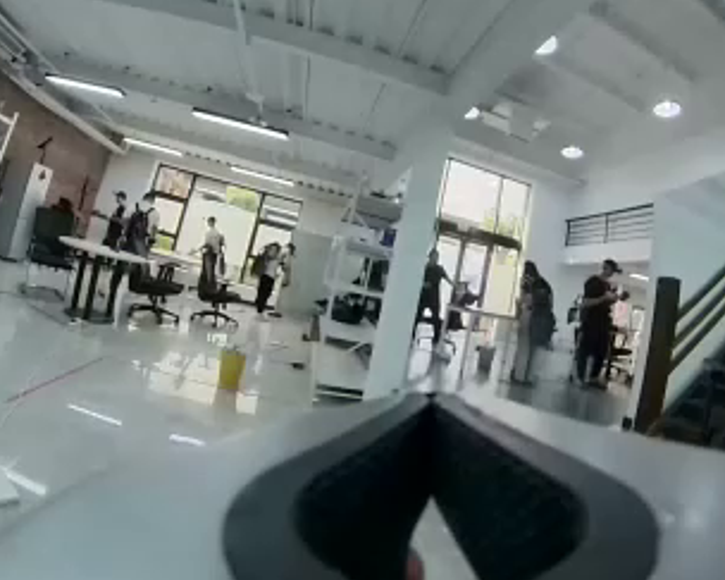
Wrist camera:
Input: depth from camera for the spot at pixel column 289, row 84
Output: 337.4 centimeters.
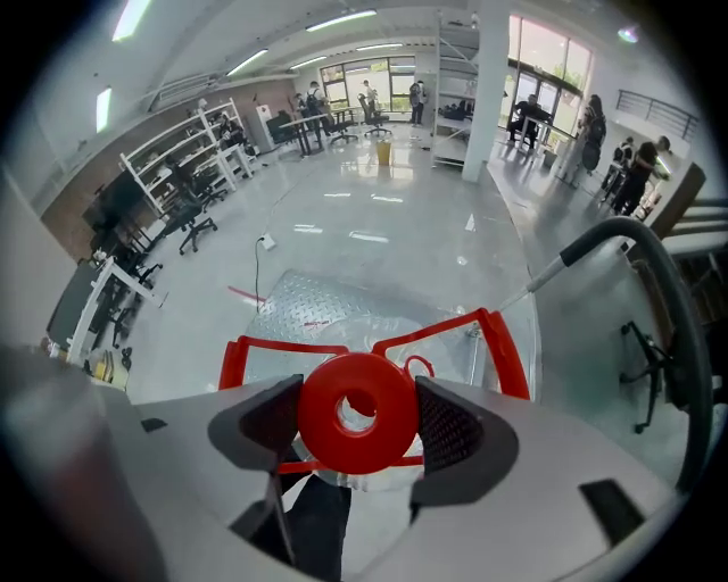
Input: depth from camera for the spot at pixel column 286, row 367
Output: 67.9 centimeters.
